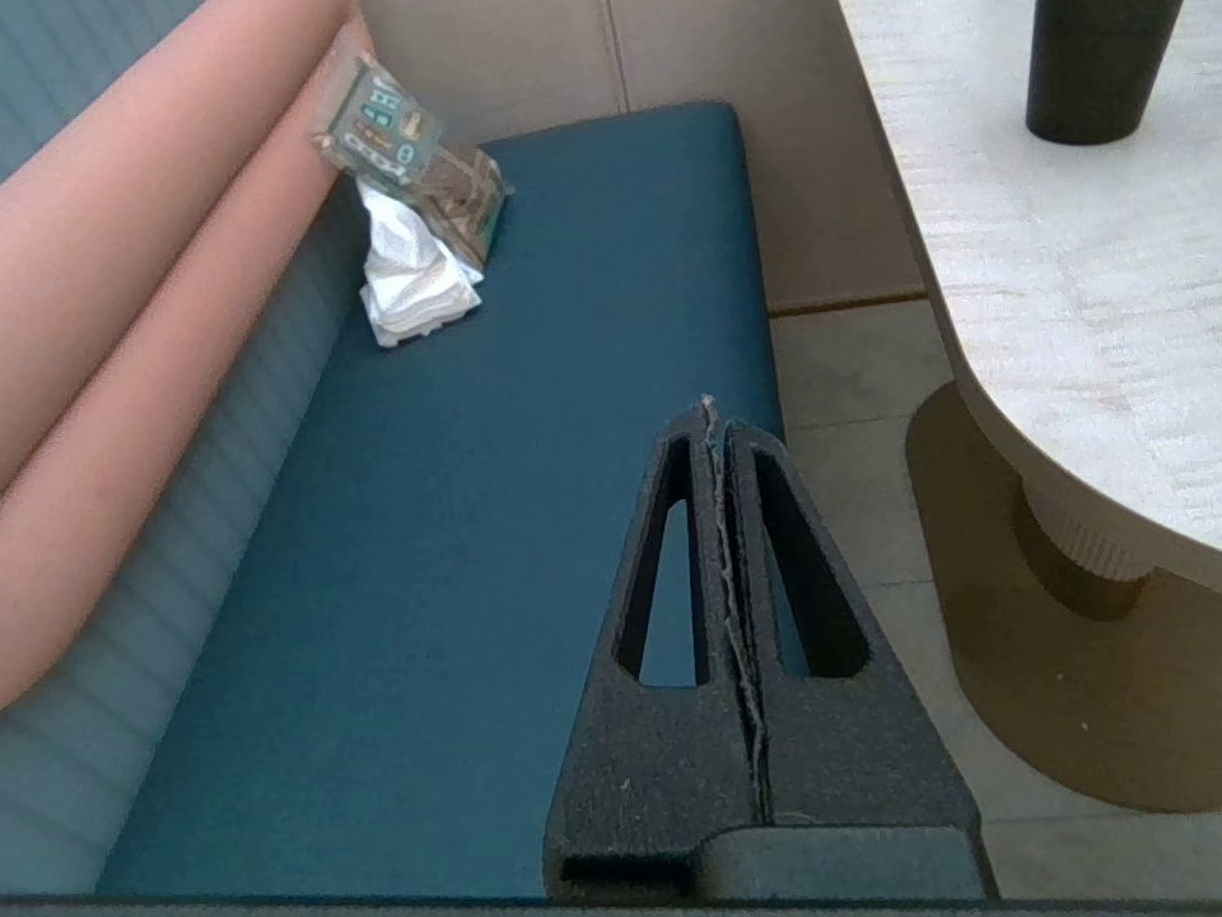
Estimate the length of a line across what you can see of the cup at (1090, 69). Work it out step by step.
True span ≈ 6.4 cm
Opposite edges: (1031, 64), (1156, 75)
Span in pixels = √((1156 − 1031)² + (75 − 64)²) = 125 px
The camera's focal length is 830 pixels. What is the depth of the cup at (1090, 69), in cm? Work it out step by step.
Distance from the camera = focal length × true span / span in pixels = 830 × 6.4 / 125 = 42.5 cm
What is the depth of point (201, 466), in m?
0.790
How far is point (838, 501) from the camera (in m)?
1.304
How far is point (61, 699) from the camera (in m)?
0.622
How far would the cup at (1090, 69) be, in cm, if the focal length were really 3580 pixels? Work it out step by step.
Distance from the camera = focal length × true span / span in pixels = 3580 × 6.4 / 125 = 183.3 cm
